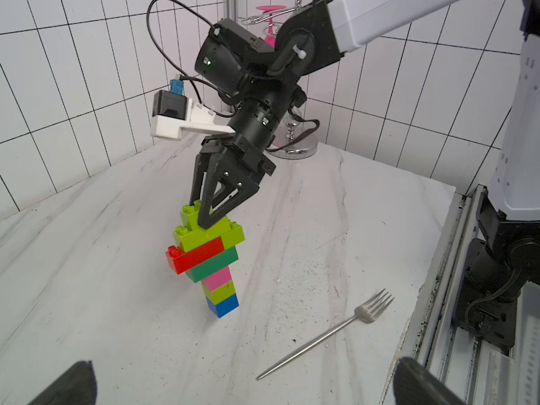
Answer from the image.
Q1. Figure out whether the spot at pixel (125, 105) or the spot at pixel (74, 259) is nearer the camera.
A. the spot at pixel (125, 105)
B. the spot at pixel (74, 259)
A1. B.

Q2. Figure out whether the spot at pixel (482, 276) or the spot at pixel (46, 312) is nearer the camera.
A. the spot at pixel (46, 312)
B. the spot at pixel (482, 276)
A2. A.

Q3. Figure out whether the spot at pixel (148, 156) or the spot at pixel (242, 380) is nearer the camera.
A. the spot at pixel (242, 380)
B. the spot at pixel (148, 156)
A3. A.

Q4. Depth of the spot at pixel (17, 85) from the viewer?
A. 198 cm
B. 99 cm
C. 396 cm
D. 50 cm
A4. D.

